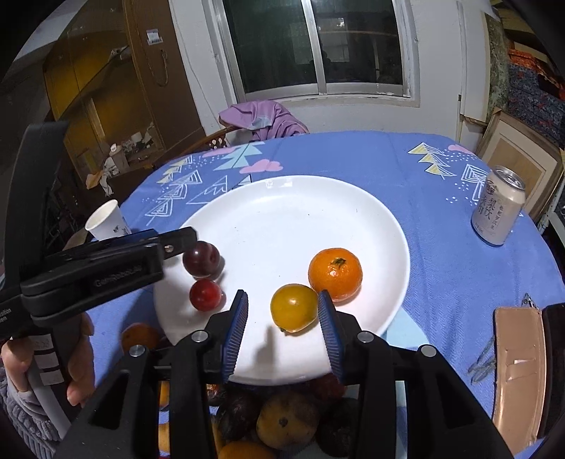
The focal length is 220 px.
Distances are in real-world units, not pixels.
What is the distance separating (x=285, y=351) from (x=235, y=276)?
0.099m

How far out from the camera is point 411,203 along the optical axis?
266 mm

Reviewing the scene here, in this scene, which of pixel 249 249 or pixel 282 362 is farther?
pixel 249 249

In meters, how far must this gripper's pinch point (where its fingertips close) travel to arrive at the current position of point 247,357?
0.070

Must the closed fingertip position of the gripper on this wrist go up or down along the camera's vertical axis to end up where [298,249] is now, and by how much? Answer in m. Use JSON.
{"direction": "up", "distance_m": 0.028}

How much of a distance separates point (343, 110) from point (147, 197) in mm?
1127

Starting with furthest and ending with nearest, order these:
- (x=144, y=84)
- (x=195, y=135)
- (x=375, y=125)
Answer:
(x=195, y=135), (x=375, y=125), (x=144, y=84)

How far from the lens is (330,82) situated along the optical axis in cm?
104.7

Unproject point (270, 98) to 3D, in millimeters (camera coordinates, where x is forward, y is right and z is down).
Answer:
(1205, -89, -936)

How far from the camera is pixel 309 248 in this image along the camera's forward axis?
235 millimetres

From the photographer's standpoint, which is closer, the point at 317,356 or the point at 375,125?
the point at 317,356

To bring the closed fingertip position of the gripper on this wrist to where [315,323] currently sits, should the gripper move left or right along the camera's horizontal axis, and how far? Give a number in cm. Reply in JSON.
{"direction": "right", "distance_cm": 2.6}

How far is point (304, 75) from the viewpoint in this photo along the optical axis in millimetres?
1062

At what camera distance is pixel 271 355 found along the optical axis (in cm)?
15.6

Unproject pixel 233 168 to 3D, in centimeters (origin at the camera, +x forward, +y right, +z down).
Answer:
(43.0, -10.5, -15.1)

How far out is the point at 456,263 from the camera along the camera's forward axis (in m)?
0.186

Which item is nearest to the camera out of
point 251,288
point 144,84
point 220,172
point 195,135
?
point 251,288

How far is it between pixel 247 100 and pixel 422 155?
1.288 meters

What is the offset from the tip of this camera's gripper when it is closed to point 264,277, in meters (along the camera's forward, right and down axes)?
(0.088, -0.021, 0.000)

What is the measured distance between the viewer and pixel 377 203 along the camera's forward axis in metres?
0.222

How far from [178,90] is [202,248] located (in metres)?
1.308

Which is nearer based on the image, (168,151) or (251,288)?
(251,288)

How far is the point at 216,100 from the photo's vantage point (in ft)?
3.700

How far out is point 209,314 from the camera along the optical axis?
19.2cm

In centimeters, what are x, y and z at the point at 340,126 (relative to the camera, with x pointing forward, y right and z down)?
(113.9, 33.6, -68.2)

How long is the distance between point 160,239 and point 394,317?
200mm

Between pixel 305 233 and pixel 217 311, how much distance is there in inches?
5.13
